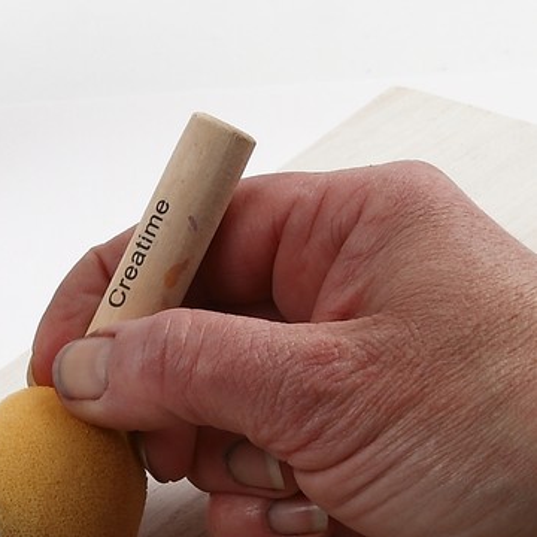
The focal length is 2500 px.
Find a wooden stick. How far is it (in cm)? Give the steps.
Position in the image: (178, 221)
Endpoints: (91, 331), (230, 126)
Size in pixels = sqrt((230 - 91)^2 + (331 - 126)^2) = 248 px
Actual size ≈ 5.7 cm
Distance = focal length * actual size / size in pixels = 2500 * 5.7 / 248 = 57.5 cm
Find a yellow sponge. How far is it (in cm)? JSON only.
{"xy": [49, 491], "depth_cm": 56.6}
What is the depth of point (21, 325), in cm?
75.0
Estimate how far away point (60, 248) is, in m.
0.788
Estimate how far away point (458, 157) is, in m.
0.736
